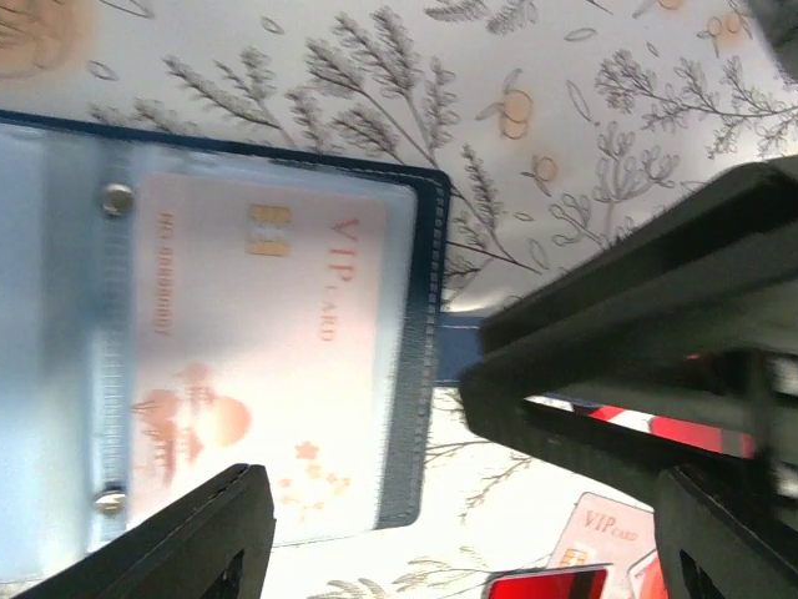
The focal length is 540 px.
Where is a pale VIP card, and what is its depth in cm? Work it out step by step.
Pixel: (257, 255)
Opposite edges: (136, 356), (374, 359)
Apparent size = sqrt((374 - 136)^2 + (359 - 356)^2) = 238 px
Actual size ≈ 5.5 cm
Depth = focal length * actual size / apparent size = 540 * 5.5 / 238 = 12.5 cm
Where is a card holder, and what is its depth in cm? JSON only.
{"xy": [48, 187], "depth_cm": 11.1}
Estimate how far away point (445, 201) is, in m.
0.151
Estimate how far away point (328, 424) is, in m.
0.138
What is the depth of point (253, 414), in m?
0.130
